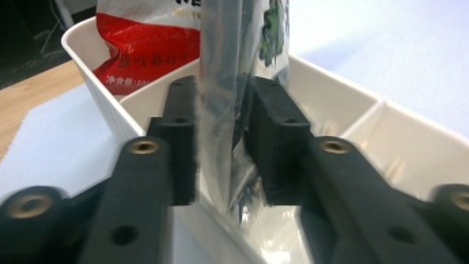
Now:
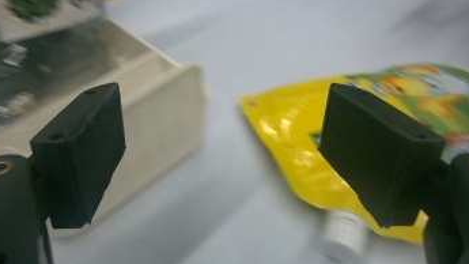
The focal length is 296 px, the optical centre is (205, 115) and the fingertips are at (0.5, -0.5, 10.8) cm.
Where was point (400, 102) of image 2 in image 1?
out of view
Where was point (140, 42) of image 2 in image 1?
[323, 74]
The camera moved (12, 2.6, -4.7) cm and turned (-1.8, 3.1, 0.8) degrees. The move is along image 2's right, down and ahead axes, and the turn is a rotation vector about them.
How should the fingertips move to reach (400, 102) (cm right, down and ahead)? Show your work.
Match in image 1: out of view, so can't triangulate
Depth by eye ≈ 23.2 cm
Right of the camera ≈ 15.5 cm
Down from the camera ≈ -1.0 cm
Offset = (right, down, depth) − fingertips = (15.5, -1.0, 23.2) − (0.5, -0.5, 10.8) = (15.0, -0.5, 12.4) cm
Between the fingers? no
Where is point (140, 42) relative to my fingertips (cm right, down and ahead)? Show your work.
Match in image 1: (323, 74)
Lens distortion: small
Corrected for the turn = (323, 74) rotated by (1.8, -3.1, -0.8) degrees = (305, 64)
Shift in x = 305 − 140 = 165 px
Pixels from centre = 305 − 205 = 100 px
Depth = (focal length × move right − pixels from centre × move ahead) ÷ shift = (296 × 12 − 100 × (-4.7)) ÷ 165 = (3552 − (-470)) ÷ 165 = 4022 ÷ 165 = 24.4 cm
Right of the camera = (x − centre x) × depth ÷ focal length = (140 − 205) × 24.4 ÷ 296 = -5.4 cm
Down from the camera = (y − centre y) × depth ÷ focal length = (42 − 115) × 24.4 ÷ 296 = -6.0 cm
Offset = (right, down, depth) − fingertips = (-5.4, -6.0, 24.4) − (0.5, -0.5, 10.8) = (-5.9, -5.5, 13.6) cm
Between the fingers? no
